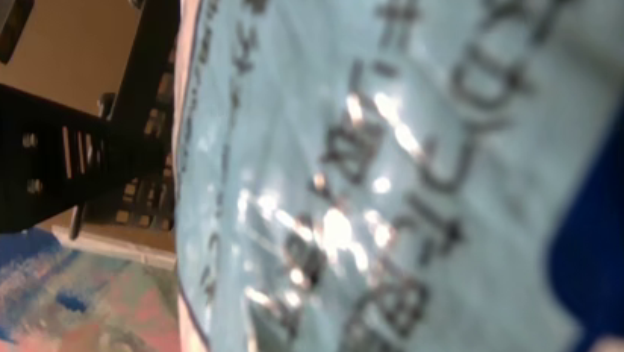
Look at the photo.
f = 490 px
**Question:** How far is it from point (38, 208) over to point (18, 336) (metres)?
**Answer:** Approximately 0.915 m.

**Question:** how far away is point (165, 182) from point (137, 257)
(Unit: metres)
**Answer:** Approximately 0.534 m.

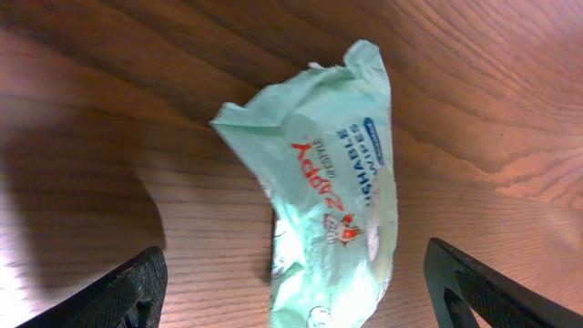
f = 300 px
**Question:** How far is it from point (481, 144) over to point (185, 142) (metres)?
**Answer:** Approximately 0.207 m.

**Question:** how far away is point (212, 31) from point (61, 271)
(Unit: metres)
**Answer:** Approximately 0.089 m.

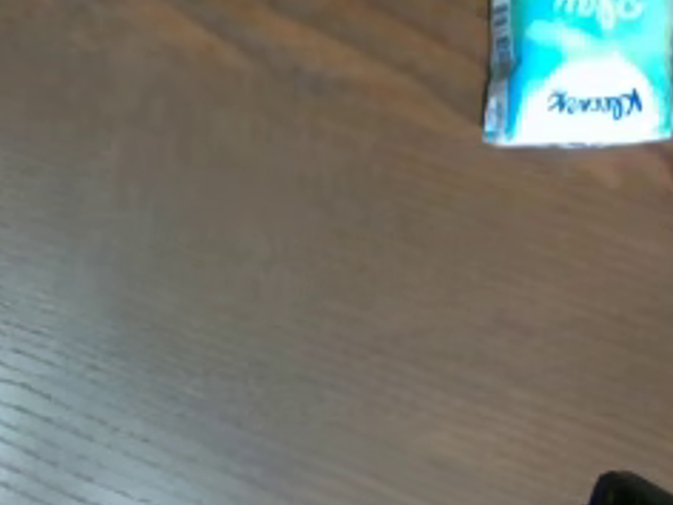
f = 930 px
**Question:** How far is it from point (300, 403) over to point (260, 266) (metres)?
**Answer:** Approximately 0.051 m.

**Question:** how far away is point (78, 258) from point (104, 303)
(Unit: metres)
**Answer:** Approximately 0.019 m.

